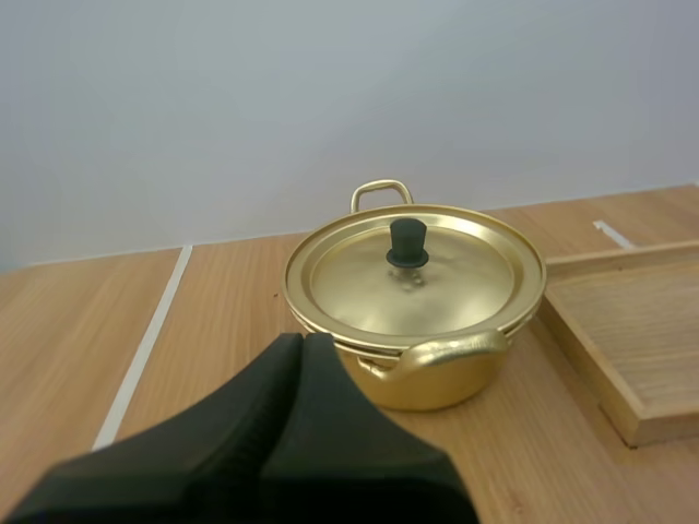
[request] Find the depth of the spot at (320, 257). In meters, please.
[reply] 0.311
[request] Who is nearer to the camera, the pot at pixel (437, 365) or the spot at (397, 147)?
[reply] pot at pixel (437, 365)
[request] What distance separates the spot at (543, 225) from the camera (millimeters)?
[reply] 461
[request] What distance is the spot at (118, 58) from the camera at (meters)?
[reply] 0.378
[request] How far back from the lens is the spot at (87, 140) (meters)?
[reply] 0.415
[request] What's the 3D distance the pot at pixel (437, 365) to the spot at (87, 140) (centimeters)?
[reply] 40.9
